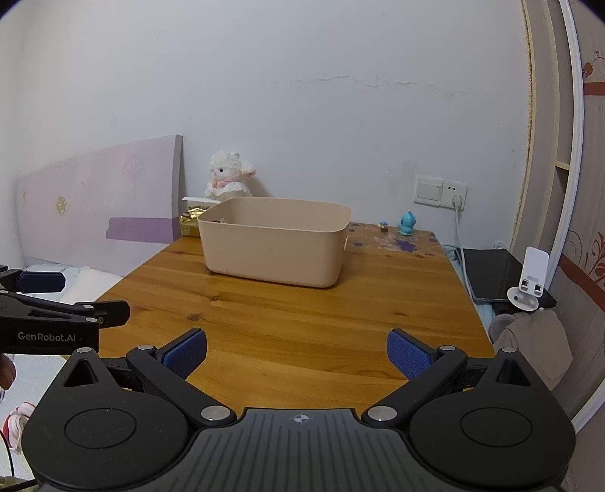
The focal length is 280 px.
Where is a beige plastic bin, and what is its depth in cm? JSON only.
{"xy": [275, 240], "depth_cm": 48.7}
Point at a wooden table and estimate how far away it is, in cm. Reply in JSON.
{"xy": [287, 310], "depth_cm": 46.9}
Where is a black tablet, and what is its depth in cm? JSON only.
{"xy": [492, 272], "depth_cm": 67.6}
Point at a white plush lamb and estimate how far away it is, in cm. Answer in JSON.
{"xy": [228, 176], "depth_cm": 79.4}
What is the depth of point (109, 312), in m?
0.163
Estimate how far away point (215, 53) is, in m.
0.712
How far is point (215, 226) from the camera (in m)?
0.504
